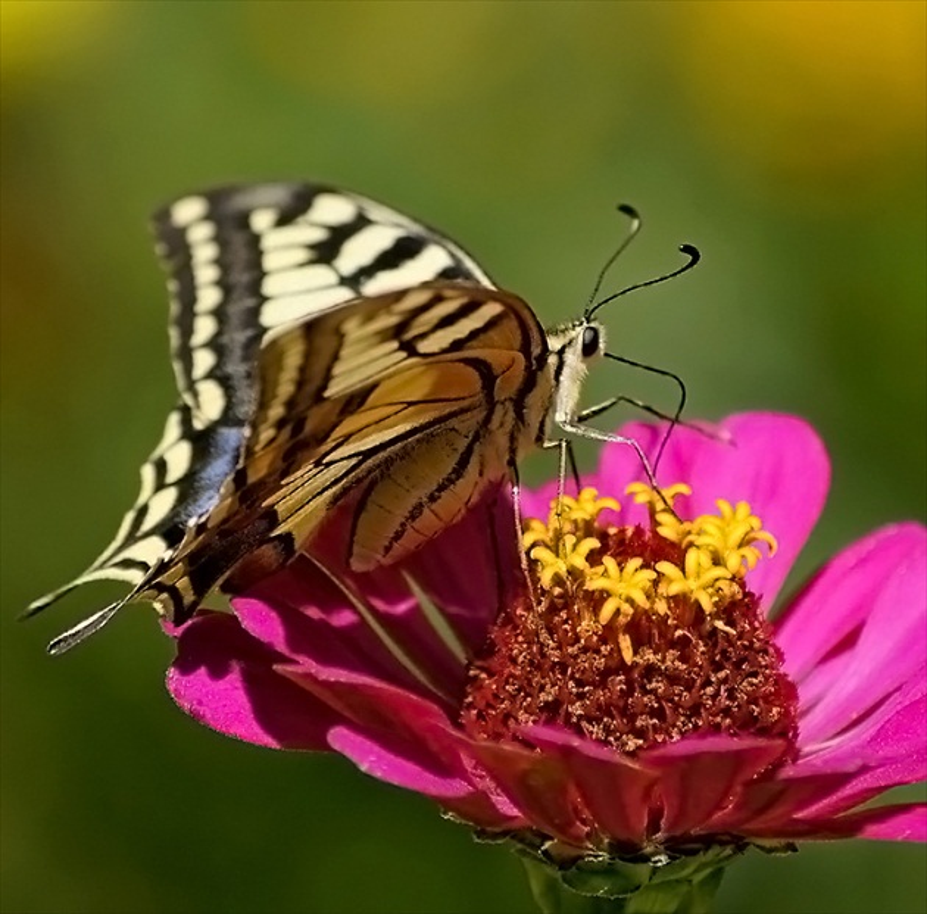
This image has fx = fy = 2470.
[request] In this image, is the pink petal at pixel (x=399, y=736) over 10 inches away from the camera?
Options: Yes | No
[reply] No
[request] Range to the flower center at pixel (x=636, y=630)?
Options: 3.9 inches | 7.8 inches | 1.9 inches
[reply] 7.8 inches
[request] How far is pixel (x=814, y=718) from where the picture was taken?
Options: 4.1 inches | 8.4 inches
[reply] 8.4 inches
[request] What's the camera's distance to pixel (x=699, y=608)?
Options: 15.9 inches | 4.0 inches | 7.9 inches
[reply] 7.9 inches
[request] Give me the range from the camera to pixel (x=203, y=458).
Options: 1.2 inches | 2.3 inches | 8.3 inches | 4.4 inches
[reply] 8.3 inches
